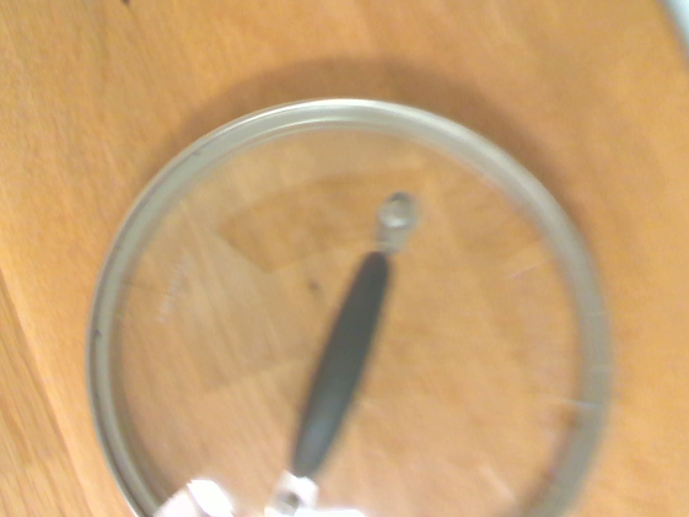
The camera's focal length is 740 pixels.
- So is the spot at pixel column 98, row 473 further from the camera than 340 mm, would you say?
[A] Yes
[B] No
- [B]
- So how far away from us is the spot at pixel column 570, row 284 in this picture?
[A] 254 mm
[B] 529 mm
- [A]
- Check whether the distance from the camera to the spot at pixel column 353, row 60 is below 200 mm.
[A] Yes
[B] No
- [B]
- distance from camera to the spot at pixel column 253, row 238?
[A] 370 mm
[B] 530 mm
[C] 180 mm
[D] 258 mm
- [D]
- How far off is the spot at pixel column 383, row 490 from whoever took this picture?
[A] 121 mm
[B] 256 mm
[C] 57 mm
- [B]
- How far off is the spot at pixel column 440, row 209 from whoever took this picture?
[A] 371 mm
[B] 257 mm
- [B]
- what is distance of the spot at pixel column 254, row 243 to the camera
[A] 258 mm
[B] 148 mm
- [A]
- Not the pixel distance, the real one: how far is the spot at pixel column 570, row 284 from the spot at pixel column 440, row 209?
[A] 72 mm
[B] 50 mm
- [B]
